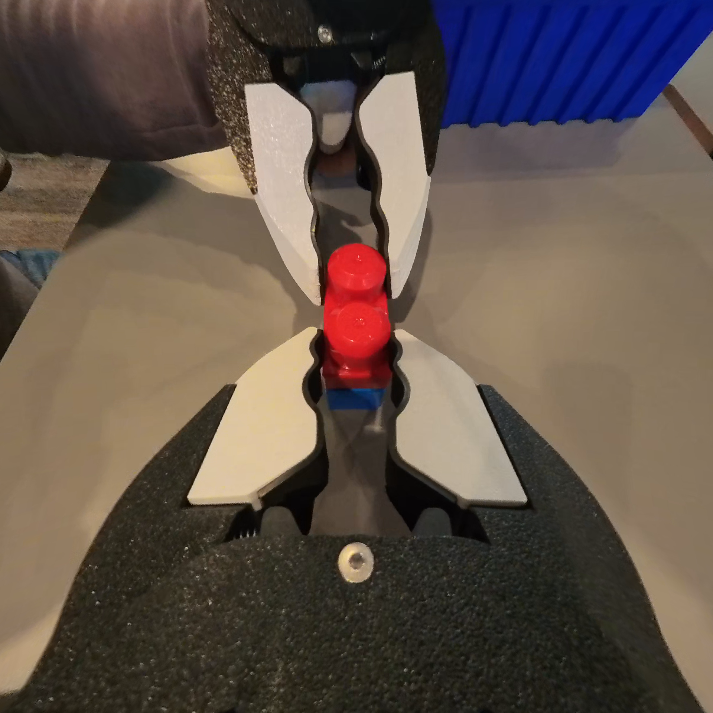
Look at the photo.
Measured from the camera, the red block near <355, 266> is 5 inches away.
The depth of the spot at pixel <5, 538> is 6 inches.
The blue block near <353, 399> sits 6 inches from the camera.
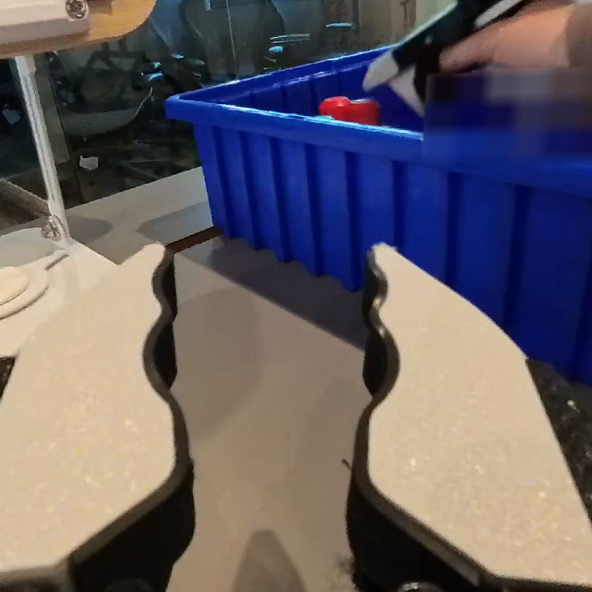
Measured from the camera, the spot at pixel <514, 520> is 3 inches away.
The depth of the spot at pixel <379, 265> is 5 inches.
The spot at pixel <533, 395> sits 3 inches from the camera.
